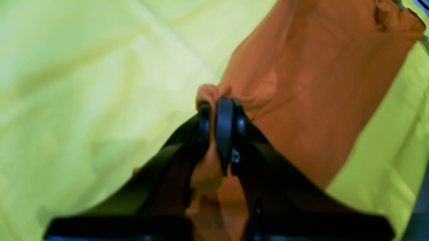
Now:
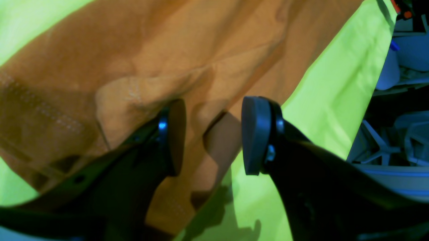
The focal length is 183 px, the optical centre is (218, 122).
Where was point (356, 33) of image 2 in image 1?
[407, 85]
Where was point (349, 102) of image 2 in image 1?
[411, 156]
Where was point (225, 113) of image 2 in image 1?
hidden
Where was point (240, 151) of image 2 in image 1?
hidden
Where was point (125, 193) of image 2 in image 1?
on the gripper
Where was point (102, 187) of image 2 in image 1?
on the gripper
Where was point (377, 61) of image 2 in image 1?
out of view
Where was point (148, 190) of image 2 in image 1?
on the gripper
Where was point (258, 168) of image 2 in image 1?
on the gripper
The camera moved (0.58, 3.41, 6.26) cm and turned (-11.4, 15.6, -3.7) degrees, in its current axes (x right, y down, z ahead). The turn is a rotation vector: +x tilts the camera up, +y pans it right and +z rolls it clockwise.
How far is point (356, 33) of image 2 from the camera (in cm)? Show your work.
Match in image 1: (407, 85)
Lens distortion: small
Corrected for the turn = (407, 85) rotated by (11.4, -15.6, 3.7) degrees = (334, 66)
Shift in y = 66 - 33 = 33 px
Pixels from centre = 66 - 122 = -56 px
Depth = (focal length · move down - pixels from centre · move ahead) / shift = (183 · 3.41 - (-56) · 6.26) / 33 = (624.03 - (-350.56)) / 33 = 974.59 / 33 = 29.5 cm
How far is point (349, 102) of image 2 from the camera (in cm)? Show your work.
Match in image 1: (411, 156)
Lens distortion: too large to triangulate
Estimated depth ≈ 25.4 cm
